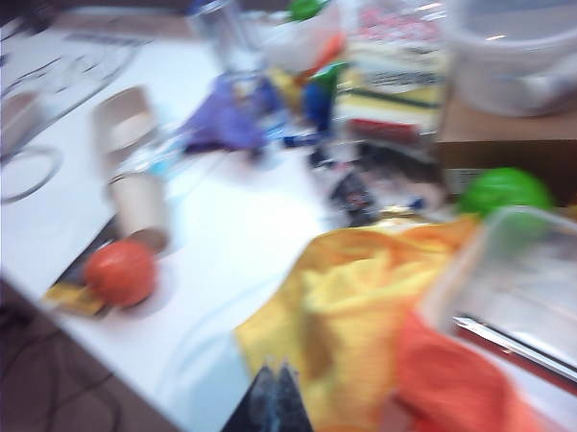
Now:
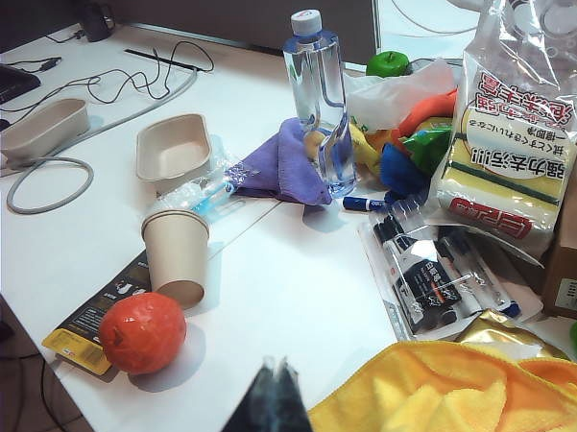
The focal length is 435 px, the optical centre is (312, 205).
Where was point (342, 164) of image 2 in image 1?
[274, 109]
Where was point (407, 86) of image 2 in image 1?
[315, 28]
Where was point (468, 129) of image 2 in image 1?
[358, 57]
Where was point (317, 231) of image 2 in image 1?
[261, 171]
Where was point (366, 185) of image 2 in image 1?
[298, 124]
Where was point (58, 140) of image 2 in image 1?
[22, 131]
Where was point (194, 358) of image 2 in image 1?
[170, 288]
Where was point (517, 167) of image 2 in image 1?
[401, 83]
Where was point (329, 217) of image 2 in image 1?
[271, 157]
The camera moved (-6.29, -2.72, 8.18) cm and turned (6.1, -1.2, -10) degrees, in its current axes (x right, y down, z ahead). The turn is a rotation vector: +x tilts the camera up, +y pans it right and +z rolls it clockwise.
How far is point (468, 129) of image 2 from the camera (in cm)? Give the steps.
Match in image 1: (358, 57)
Lens distortion: small
Corrected for the turn = (358, 57) rotated by (-6.1, 1.2, 10) degrees = (386, 117)
Disparity in x = 386 - 468 = -82 px
Pixels from centre = 386 - 312 = 74 px
Depth = (focal length * move right - pixels from centre * move ahead) / disparity = (435 * (-6.29) - 74 * 8.18) / (-82) = (-2736.15 - 605.32) / (-82) = -3341.47 / (-82) = 40.7 cm
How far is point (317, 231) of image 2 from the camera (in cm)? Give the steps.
Match in image 1: (261, 171)
Lens distortion: small
Corrected for the turn = (261, 171) rotated by (-6.1, 1.2, 10) degrees = (273, 210)
Disparity in x = 273 - 317 = -44 px
Pixels from centre = 273 - 312 = -39 px
Depth = (focal length * move right - pixels from centre * move ahead) / disparity = (435 * (-6.29) - (-39) * 8.18) / (-44) = (-2736.15 - (-319.02)) / (-44) = -2417.13 / (-44) = 54.9 cm
